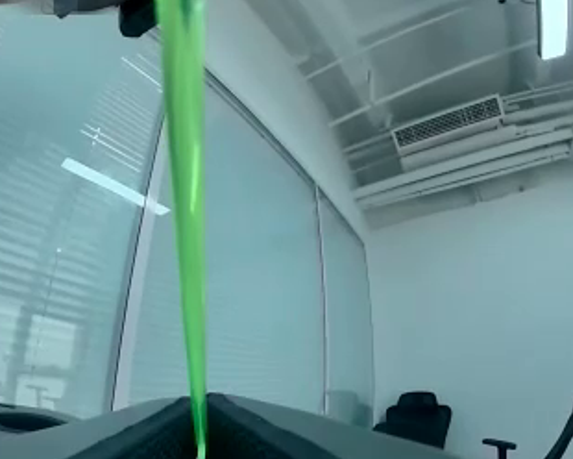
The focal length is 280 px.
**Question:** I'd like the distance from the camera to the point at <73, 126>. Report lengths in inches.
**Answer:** About 20.4 in.

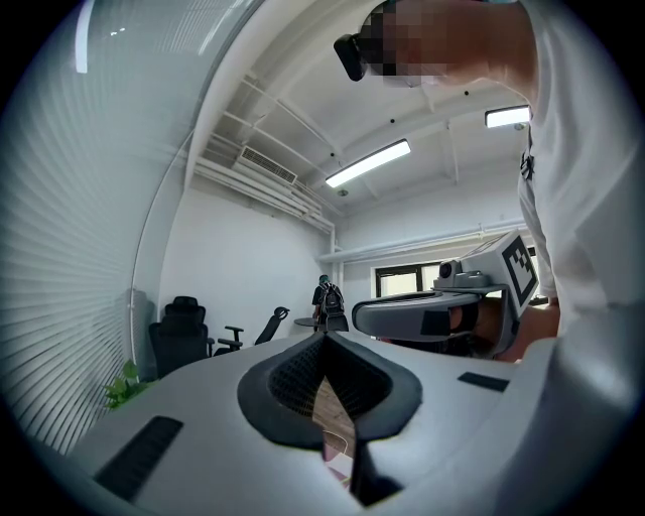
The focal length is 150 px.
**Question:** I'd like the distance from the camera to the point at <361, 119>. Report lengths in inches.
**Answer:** About 63.8 in.

